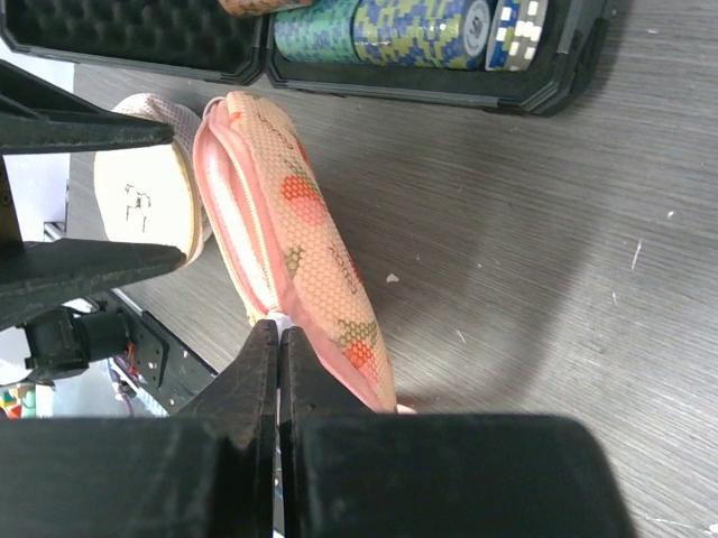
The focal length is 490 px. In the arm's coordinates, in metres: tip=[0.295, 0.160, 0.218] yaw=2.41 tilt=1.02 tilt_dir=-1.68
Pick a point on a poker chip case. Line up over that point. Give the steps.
Poker chip case: pixel (178, 38)
Where the gripper would land: (323, 323)
Error right in the image ~ -0.233 m
Error up in the image ~ 0.178 m
Image right, in the arm's axes = (cos(yaw), sin(yaw)) = (cos(2.41), sin(2.41)) = (-0.744, 0.668)
Image up, in the arm's axes = (-sin(yaw), cos(yaw)) = (-0.668, -0.744)
Move = error right * image right + error up * image up = -0.233 * (-0.744, 0.668) + 0.178 * (-0.668, -0.744) = (0.054, -0.288) m
New position = tip + move = (0.295, 0.160) + (0.054, -0.288) = (0.349, -0.128) m
Distance to move = sqrt(0.054**2 + (-0.288)**2) = 0.293 m
Lined up to begin with (within 0.02 m)? 0.293 >= 0.02, so no
